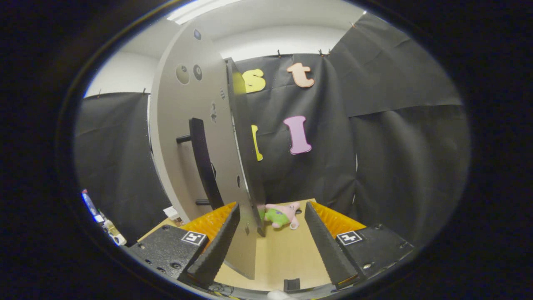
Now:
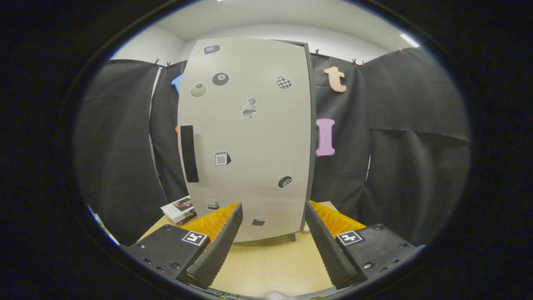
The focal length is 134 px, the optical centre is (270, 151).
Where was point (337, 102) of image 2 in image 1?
[306, 98]
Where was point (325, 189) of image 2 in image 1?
[310, 186]
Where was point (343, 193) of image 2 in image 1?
[333, 189]
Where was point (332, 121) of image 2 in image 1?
[302, 118]
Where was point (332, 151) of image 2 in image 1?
[308, 148]
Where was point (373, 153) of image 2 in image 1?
[357, 143]
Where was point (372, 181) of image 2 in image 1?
[362, 172]
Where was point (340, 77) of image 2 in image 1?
[306, 72]
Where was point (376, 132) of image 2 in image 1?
[355, 119]
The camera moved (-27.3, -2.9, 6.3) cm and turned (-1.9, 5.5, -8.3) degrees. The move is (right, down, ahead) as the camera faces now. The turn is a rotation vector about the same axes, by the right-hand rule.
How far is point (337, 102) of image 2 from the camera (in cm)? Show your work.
In image 1: (306, 98)
Lens distortion: too large to triangulate
Estimated depth ~ 90.1 cm
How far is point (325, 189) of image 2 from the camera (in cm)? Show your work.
In image 1: (310, 186)
Lens distortion: too large to triangulate
Estimated depth ~ 104.6 cm
